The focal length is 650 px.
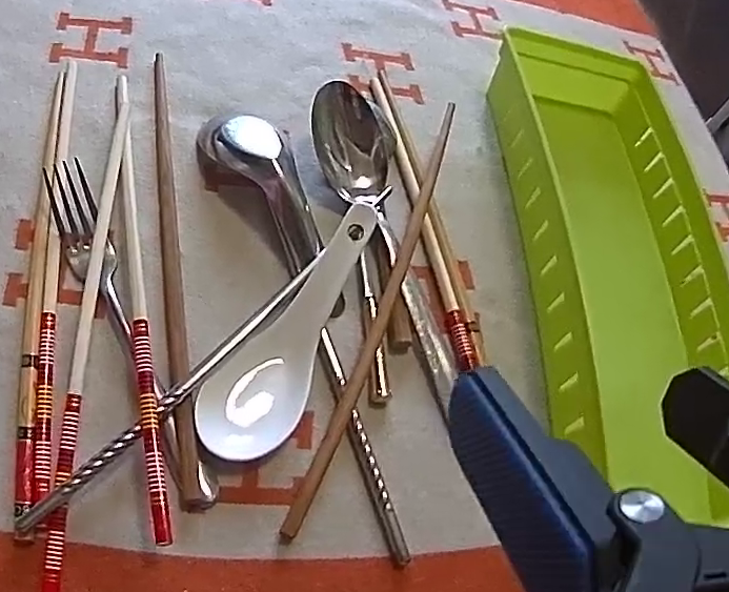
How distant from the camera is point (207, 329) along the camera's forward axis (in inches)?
10.70

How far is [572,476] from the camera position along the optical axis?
0.09 m

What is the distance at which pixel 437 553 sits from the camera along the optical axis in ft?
0.85

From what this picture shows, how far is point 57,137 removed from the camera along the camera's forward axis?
28.5cm

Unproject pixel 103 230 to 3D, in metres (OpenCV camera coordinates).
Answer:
(-0.116, -0.028, 0.271)

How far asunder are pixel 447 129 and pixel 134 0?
20.6cm

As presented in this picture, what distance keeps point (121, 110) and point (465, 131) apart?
0.20 m

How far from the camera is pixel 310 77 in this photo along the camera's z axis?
0.36 meters

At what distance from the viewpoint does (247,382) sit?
25.9cm

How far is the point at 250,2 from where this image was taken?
1.224ft

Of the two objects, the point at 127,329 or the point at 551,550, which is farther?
the point at 127,329

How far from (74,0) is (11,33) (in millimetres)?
47

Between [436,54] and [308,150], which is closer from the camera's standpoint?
[308,150]

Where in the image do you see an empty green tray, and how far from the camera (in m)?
(613, 259), 0.363 m

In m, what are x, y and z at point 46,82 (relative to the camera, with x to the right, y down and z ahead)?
(-0.168, -0.113, 0.301)

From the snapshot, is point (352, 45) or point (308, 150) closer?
point (308, 150)

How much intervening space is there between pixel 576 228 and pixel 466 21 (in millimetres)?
175

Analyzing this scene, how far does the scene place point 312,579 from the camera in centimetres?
23.9

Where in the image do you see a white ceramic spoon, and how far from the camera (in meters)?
[261,400], 0.257 meters

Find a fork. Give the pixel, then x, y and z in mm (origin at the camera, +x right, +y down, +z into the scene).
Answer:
[83, 219], at (-127, -33, 274)
